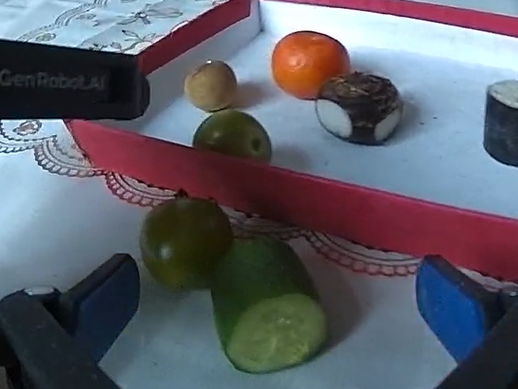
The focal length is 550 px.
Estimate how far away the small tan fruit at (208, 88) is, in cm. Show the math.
Real size: about 2.8 cm
Endpoints: (188, 99), (235, 75)
Size in pixels = sqrt((235 - 188)^2 + (99 - 75)^2) = 53 px
Depth = focal length * real size / size in pixels = 550 * 2.8 / 53 = 29.1 cm
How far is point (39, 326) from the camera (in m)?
0.077
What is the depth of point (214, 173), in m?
0.218
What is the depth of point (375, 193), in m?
0.185
